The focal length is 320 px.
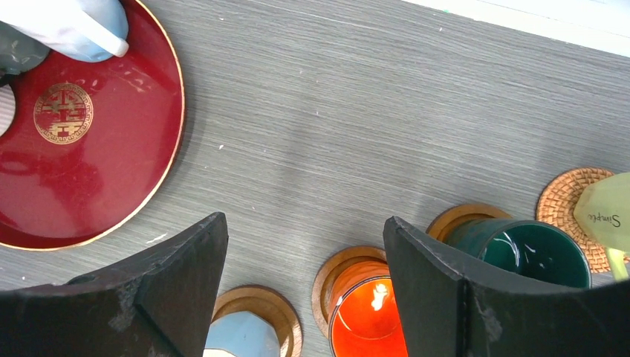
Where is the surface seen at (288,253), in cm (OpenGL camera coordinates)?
(-2.4, -7.6, -34.6)

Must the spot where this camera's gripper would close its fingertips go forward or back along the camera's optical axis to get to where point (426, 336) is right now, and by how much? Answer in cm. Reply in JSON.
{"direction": "back", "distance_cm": 5.2}

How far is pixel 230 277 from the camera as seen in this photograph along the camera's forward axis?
1.141ft

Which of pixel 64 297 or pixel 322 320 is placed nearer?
pixel 64 297

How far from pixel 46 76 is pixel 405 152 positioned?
1.363 feet

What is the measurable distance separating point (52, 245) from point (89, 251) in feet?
0.115

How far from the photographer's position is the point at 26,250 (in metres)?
0.335

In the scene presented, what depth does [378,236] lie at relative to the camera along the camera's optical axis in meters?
0.343

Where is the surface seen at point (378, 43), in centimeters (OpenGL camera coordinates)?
(7.4, 15.3, -35.2)

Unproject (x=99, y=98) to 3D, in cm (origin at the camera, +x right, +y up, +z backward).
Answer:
(-23.9, 9.5, -36.1)

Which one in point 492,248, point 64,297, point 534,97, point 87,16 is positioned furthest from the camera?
point 534,97

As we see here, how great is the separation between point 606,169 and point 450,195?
165mm

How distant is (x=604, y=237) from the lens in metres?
0.285

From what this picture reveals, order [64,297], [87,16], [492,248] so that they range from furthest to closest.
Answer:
[492,248] > [87,16] > [64,297]

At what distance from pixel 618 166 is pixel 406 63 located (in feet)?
0.812

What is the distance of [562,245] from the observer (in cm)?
25.2

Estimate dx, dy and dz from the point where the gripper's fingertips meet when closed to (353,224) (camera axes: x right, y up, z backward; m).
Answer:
(0.048, -0.026, -0.195)

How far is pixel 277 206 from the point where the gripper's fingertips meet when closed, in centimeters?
20.2

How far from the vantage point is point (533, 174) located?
13.31 inches

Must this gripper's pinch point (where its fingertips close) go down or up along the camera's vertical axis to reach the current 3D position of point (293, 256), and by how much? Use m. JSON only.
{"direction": "down", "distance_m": 0.062}

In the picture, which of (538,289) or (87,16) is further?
(87,16)

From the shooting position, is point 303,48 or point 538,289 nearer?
point 538,289

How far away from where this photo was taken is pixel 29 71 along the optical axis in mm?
366

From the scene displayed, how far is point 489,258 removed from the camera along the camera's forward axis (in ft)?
1.055

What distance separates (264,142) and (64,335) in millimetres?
307

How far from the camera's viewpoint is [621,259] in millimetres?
287

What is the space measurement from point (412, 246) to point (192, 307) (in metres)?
0.076
